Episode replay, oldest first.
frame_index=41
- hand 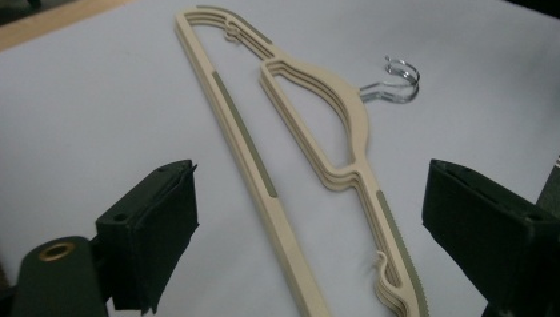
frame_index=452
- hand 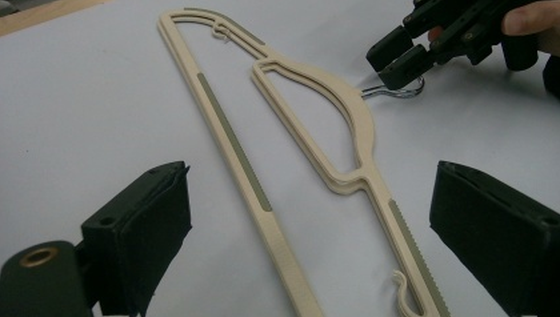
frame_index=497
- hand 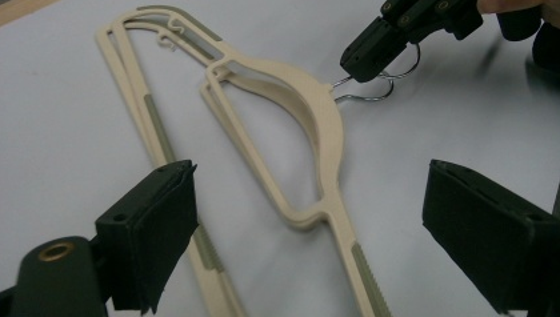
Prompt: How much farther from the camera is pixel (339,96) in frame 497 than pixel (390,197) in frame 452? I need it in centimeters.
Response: 4.9 cm.

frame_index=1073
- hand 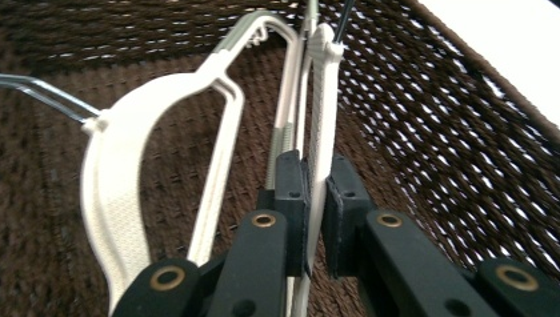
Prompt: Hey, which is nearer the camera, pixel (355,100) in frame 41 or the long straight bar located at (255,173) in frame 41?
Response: The long straight bar located at (255,173) in frame 41.

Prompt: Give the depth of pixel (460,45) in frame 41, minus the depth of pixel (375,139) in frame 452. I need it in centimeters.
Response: 11.6 cm.

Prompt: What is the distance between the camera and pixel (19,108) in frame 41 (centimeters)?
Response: 27.5 cm.

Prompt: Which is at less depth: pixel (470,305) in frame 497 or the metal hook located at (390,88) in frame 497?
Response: Pixel (470,305) in frame 497.

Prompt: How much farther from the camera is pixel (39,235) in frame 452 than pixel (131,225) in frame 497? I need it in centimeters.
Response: 11.4 cm.

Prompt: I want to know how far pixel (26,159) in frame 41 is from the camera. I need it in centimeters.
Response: 24.4 cm.

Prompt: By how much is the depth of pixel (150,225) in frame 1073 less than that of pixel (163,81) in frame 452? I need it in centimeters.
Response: 7.3 cm.

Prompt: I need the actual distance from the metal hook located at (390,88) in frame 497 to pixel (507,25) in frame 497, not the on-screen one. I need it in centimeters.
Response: 9.2 cm.

